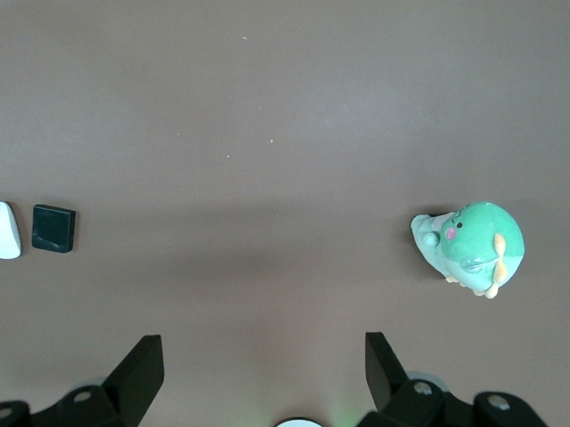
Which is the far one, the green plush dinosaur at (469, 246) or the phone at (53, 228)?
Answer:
phone
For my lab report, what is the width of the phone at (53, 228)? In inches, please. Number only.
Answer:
3.1
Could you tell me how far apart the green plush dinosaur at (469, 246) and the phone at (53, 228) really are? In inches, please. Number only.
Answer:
28.1
